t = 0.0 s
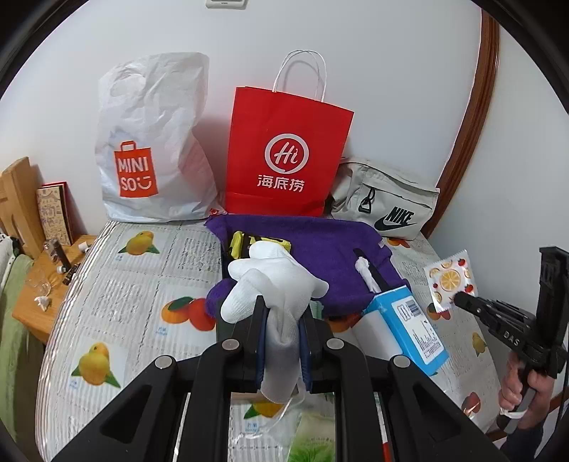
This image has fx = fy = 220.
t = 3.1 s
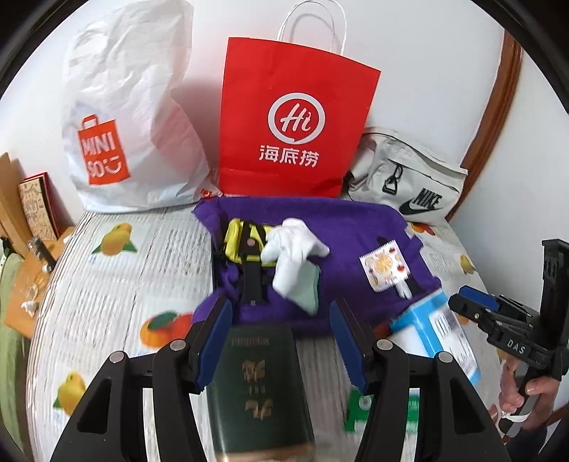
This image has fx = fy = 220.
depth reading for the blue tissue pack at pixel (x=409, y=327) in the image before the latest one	27.0 centimetres
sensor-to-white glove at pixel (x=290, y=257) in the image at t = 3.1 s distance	20.1 centimetres
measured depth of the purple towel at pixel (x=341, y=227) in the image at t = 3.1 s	37.4 centimetres
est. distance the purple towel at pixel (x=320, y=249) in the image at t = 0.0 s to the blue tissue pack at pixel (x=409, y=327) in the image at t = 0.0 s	23.9 centimetres
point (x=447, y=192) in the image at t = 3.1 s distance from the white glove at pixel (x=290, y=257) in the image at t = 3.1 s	45.5 centimetres
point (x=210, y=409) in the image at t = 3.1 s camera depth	12.5 centimetres
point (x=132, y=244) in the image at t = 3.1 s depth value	26.8 centimetres
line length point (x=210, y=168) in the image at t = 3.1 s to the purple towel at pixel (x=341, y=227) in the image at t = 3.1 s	25.7 centimetres
